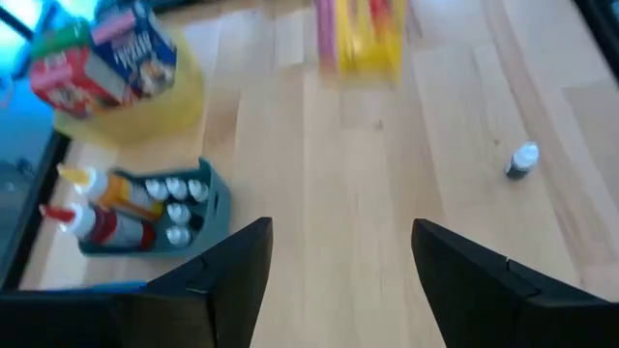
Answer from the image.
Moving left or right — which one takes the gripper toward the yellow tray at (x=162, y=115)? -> Left
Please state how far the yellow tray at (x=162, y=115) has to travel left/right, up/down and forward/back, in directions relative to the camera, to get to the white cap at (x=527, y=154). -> Right: 38.6 cm, down: 6.2 cm, back: 14.7 cm
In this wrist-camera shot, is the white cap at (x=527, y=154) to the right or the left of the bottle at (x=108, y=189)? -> Right
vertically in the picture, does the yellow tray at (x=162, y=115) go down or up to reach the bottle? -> Down
